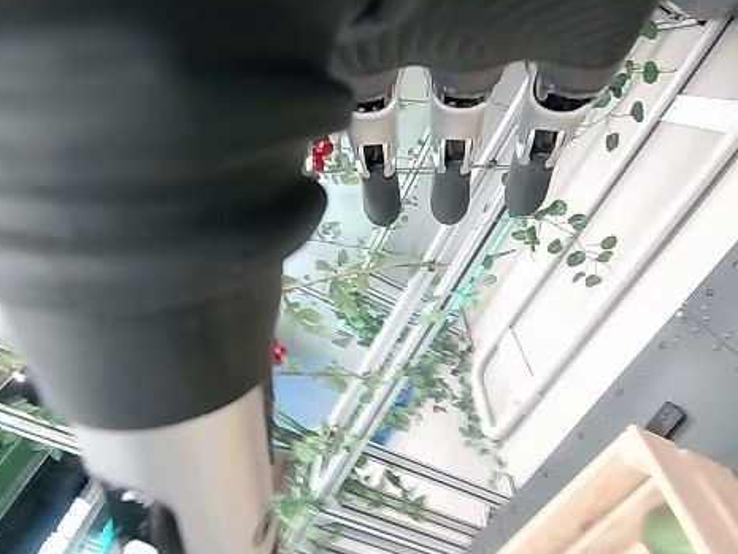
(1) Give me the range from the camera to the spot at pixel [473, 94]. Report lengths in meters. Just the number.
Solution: 0.148
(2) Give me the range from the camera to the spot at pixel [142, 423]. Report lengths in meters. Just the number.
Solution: 0.062
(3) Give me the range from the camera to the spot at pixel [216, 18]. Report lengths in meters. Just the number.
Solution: 0.049
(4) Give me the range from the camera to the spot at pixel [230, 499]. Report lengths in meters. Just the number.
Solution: 0.075
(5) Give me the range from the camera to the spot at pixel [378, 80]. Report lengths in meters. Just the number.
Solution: 0.137
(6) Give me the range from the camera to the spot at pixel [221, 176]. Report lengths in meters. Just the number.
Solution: 0.054
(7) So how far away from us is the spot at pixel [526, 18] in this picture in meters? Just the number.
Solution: 0.080
